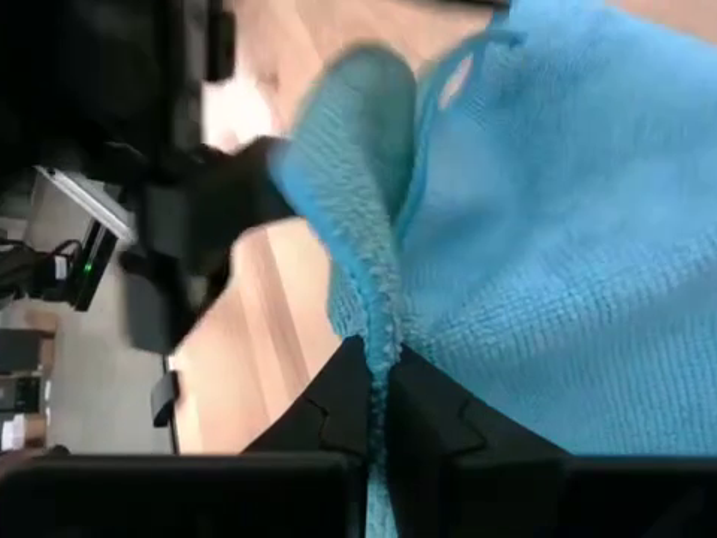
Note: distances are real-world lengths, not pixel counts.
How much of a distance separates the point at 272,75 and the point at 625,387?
28.5cm

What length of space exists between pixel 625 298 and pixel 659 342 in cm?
1.5

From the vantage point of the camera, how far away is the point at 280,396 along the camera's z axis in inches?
10.74

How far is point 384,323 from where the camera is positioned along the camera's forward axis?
0.095 m

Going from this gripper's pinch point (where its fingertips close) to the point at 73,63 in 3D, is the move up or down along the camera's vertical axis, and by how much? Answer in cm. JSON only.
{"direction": "up", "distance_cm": 6.8}

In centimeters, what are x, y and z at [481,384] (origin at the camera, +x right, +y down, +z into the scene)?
(3.1, 2.9, 12.5)

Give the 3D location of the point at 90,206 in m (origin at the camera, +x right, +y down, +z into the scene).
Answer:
(-0.276, -0.064, 0.478)

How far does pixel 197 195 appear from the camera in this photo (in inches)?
4.92

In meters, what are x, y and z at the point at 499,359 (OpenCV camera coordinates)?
(0.034, 0.022, 0.122)

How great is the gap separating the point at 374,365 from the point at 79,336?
491.8 centimetres

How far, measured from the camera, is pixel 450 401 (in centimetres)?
7.4

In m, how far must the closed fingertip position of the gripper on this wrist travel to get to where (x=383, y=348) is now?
0.015

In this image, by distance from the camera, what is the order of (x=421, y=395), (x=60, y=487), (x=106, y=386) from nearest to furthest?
1. (x=60, y=487)
2. (x=421, y=395)
3. (x=106, y=386)

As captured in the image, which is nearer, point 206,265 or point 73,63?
point 73,63

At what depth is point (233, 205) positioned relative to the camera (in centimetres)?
13.2

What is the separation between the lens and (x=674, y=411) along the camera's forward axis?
123 mm

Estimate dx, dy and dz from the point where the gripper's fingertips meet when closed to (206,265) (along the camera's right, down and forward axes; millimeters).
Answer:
(-45, -20, 26)

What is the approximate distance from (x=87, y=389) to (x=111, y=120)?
4418 mm

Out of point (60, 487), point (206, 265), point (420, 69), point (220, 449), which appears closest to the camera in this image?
point (60, 487)

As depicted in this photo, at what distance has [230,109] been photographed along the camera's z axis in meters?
0.372

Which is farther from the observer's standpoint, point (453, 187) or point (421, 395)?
point (453, 187)

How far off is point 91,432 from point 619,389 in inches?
164.93

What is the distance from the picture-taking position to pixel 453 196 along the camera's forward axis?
0.151m

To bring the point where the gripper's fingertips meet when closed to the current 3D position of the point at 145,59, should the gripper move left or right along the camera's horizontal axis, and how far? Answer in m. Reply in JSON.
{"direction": "left", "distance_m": 0.055}

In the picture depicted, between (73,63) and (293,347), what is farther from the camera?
(293,347)

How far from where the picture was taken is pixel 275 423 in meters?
0.065
